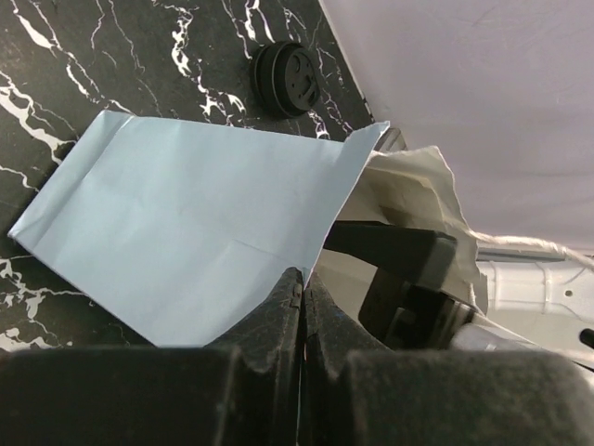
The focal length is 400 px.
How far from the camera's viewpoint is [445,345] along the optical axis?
0.182 m

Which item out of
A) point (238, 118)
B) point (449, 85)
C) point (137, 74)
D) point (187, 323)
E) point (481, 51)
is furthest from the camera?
point (449, 85)

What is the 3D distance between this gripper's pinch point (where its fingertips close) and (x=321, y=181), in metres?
0.039

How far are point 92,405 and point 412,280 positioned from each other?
0.467 ft

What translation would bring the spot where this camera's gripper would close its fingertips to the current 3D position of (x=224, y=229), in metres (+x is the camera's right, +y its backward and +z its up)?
(-0.036, -0.038, 0.016)

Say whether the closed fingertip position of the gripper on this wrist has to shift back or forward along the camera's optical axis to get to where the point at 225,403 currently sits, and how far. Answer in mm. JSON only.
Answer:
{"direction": "back", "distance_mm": 117}

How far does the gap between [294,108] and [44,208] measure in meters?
0.281

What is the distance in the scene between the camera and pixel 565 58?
48.1 cm

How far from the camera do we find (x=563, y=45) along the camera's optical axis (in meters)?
0.471

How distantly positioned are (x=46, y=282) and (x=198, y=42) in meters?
0.272

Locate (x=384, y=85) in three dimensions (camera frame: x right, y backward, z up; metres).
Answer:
(0.141, -0.638, 0.219)

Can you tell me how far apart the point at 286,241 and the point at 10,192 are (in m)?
0.260

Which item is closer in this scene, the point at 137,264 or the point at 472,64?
the point at 137,264

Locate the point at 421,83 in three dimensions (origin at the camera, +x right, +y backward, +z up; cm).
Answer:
(19.0, -60.3, 21.2)

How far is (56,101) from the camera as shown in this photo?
0.327 metres

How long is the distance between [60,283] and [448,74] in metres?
0.546

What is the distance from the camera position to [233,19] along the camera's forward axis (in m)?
0.450

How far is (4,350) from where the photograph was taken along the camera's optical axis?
30.8 centimetres

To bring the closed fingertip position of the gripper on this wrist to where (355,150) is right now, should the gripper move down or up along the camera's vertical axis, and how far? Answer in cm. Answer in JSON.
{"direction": "up", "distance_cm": 4.8}

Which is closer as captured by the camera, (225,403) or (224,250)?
(225,403)

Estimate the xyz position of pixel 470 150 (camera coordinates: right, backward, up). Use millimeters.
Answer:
(285, -651, 118)

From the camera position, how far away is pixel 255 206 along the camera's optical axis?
18.1cm

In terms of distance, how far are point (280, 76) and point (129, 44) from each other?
6.25 inches

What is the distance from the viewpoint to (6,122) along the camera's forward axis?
0.998 ft

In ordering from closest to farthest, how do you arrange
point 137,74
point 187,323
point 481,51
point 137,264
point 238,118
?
point 187,323
point 137,264
point 137,74
point 238,118
point 481,51

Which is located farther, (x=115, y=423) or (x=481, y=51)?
(x=481, y=51)

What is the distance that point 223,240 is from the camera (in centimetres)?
18.4
